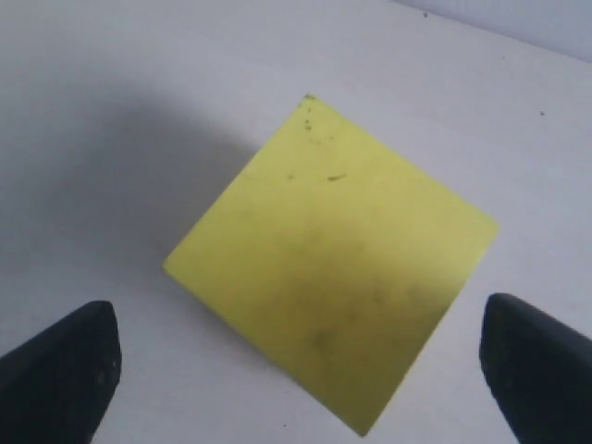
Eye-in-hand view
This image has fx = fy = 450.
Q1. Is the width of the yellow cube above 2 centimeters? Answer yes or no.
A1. yes

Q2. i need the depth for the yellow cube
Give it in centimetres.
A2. roughly 10.7 centimeters

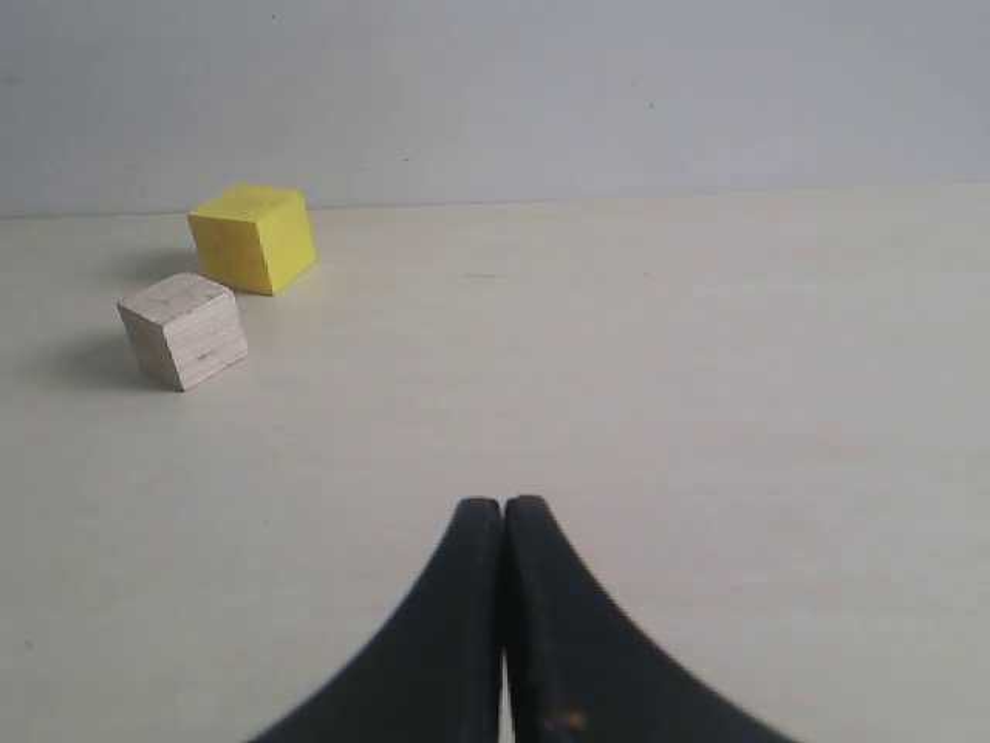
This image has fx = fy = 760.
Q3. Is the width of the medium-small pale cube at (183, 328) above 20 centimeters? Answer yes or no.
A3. no

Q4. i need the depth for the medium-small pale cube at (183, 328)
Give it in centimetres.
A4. roughly 45.8 centimeters

